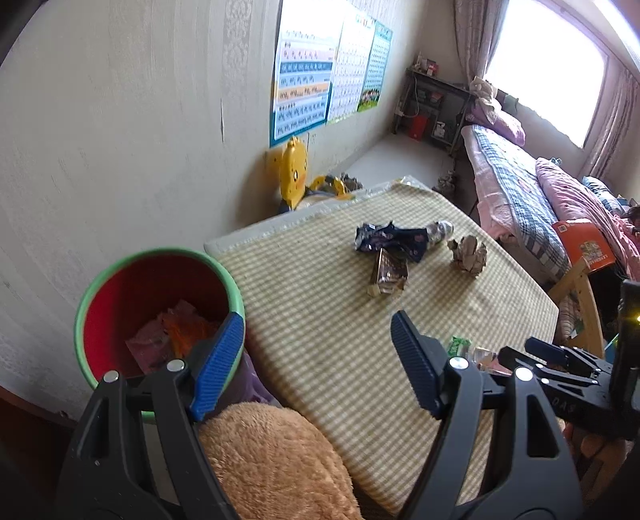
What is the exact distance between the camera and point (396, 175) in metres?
1.60

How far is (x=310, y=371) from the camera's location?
0.840ft

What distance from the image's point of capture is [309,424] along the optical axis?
20.2 centimetres

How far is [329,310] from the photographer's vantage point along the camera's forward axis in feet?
1.04

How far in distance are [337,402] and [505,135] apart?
2.44 m

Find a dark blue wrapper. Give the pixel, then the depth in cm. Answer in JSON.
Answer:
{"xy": [392, 236], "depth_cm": 38.9}

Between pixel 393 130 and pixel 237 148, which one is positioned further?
pixel 393 130

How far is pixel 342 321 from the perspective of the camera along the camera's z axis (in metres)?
0.30

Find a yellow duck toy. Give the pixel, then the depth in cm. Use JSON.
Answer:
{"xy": [294, 172], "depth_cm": 77.8}

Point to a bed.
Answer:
(540, 192)

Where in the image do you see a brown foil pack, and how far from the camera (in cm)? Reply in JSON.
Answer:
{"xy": [388, 274], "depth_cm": 34.1}

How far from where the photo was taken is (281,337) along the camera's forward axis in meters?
0.28

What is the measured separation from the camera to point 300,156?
792 millimetres

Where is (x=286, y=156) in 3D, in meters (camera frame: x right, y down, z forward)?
(-0.100, -0.297, 0.727)

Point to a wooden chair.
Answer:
[580, 280]

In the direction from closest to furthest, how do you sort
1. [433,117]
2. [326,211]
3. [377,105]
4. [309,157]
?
[326,211] → [309,157] → [377,105] → [433,117]

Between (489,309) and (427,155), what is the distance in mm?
2045

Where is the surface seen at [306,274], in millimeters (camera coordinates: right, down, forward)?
(-18, 33, 350)

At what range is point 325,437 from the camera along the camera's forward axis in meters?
0.20

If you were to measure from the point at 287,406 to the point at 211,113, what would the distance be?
0.58m

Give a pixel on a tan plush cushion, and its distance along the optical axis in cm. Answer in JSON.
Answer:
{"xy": [272, 460], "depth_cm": 14.4}

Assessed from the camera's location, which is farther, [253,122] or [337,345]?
[253,122]

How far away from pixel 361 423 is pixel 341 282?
19.6cm
